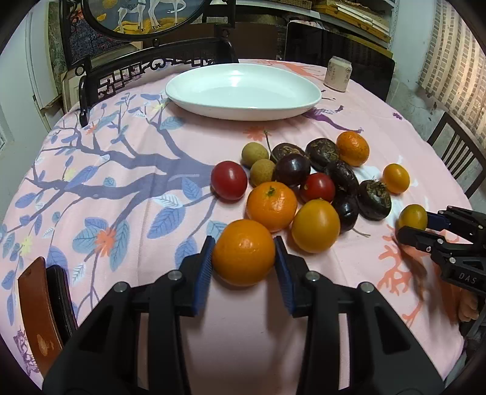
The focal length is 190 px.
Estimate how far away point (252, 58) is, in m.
0.930
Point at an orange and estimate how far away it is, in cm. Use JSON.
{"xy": [243, 252], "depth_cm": 9.5}
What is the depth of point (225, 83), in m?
0.319
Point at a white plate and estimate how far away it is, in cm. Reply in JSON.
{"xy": [230, 91], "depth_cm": 29.4}
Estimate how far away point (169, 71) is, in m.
0.351
